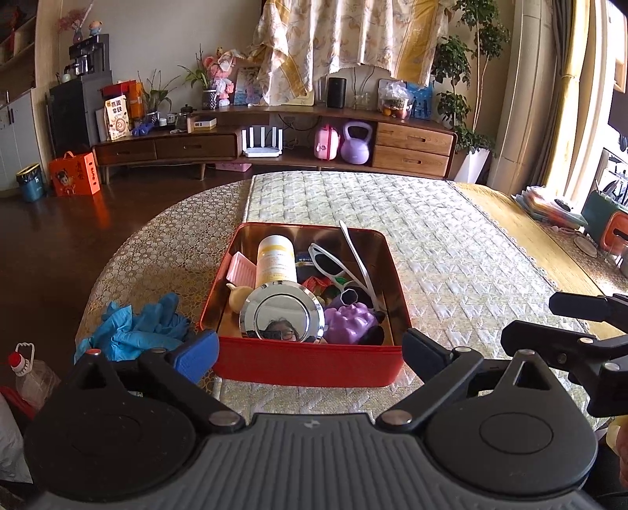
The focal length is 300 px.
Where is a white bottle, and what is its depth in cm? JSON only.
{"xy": [275, 250], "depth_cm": 33.6}
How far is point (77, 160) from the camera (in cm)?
153.2
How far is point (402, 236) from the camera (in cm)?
48.2
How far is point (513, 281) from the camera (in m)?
0.398
